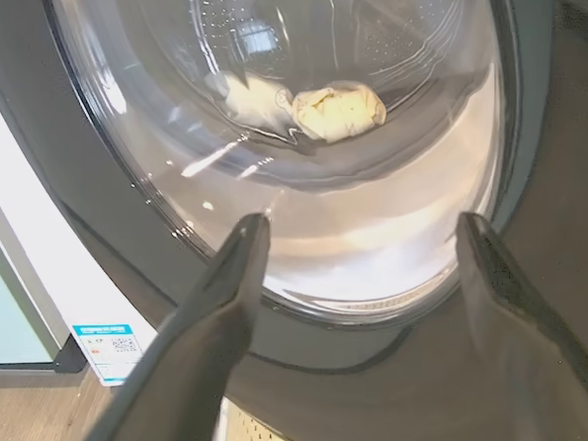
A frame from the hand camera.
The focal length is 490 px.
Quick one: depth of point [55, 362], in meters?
0.679

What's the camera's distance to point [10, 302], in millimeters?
591

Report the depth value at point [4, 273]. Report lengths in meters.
0.561

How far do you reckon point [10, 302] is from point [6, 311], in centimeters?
2.0

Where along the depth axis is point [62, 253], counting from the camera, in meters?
0.529

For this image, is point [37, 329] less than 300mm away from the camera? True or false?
False

